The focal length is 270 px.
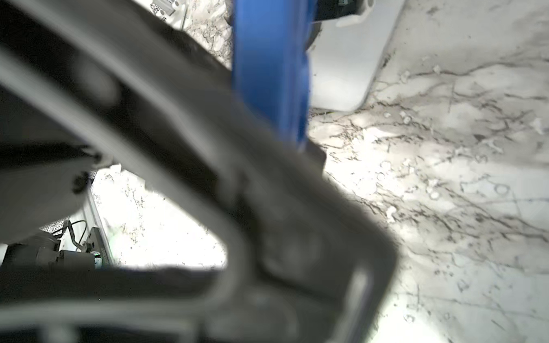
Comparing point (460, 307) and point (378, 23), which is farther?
point (378, 23)

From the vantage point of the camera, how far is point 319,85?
248mm

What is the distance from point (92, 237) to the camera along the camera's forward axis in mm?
475

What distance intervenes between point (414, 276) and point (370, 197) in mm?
52

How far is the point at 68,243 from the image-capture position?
49.1 cm

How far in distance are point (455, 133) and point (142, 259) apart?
37.4cm

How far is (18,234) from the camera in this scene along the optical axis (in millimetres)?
62

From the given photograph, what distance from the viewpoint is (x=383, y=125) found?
0.696 feet

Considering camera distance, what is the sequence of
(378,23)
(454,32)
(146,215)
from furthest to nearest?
1. (146,215)
2. (378,23)
3. (454,32)

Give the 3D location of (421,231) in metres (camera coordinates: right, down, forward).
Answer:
(0.085, 0.033, 0.179)

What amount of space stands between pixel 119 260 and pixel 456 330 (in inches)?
16.83

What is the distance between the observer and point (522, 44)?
178 mm

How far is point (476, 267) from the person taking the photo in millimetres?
160

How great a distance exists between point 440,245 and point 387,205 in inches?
1.38

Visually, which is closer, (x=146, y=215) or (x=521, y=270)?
(x=521, y=270)

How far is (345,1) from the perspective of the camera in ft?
0.635

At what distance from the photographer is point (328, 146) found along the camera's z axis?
234 mm

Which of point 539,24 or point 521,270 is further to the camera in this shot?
point 539,24

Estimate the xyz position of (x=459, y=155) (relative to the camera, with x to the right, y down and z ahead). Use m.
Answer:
(0.106, -0.009, 0.179)

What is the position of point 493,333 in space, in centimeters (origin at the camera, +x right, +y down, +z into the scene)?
(10.2, 7.2, 14.9)

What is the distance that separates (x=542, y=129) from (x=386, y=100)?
8.2cm

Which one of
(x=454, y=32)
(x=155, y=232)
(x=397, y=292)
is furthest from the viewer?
(x=155, y=232)

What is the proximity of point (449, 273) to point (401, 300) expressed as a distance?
2.9cm
